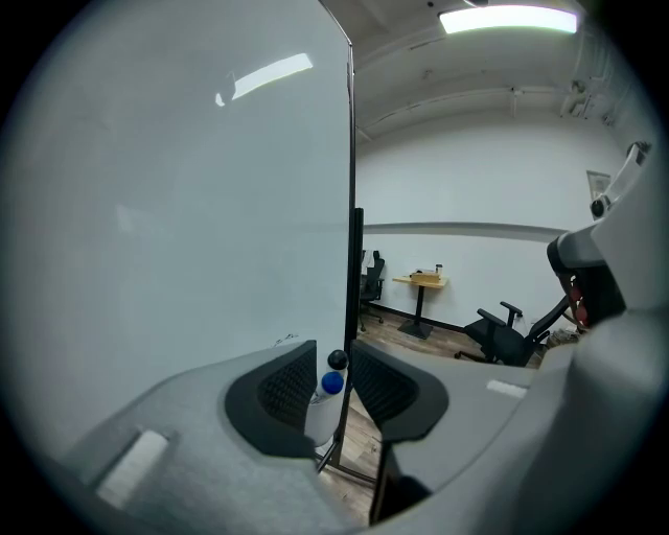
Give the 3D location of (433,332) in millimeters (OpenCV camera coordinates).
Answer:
(1399, 974, 1921)

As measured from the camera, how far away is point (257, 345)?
5.34 inches

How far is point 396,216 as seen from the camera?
7.785 feet

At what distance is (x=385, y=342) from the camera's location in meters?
1.795

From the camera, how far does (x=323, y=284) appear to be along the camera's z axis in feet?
0.762

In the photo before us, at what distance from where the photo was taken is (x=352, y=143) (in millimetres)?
272

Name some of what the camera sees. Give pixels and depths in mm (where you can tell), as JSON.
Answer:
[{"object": "black-capped marker", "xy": [337, 361]}, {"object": "small desk", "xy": [420, 281], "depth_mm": 1780}, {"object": "blue cap", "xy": [332, 384]}]

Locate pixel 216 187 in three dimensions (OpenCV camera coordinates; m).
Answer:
(-0.086, -0.056, 0.093)

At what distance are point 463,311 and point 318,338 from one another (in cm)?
248.2

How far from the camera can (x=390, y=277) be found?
259.6cm

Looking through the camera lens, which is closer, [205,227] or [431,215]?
[205,227]

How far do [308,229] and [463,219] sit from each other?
236.1 cm

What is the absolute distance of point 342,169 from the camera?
250 mm

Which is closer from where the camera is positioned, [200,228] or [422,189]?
[200,228]

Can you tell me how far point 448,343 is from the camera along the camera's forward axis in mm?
1644

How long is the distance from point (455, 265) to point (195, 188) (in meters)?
2.510

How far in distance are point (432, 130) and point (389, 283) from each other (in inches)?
102.26

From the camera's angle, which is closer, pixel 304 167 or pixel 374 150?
pixel 304 167
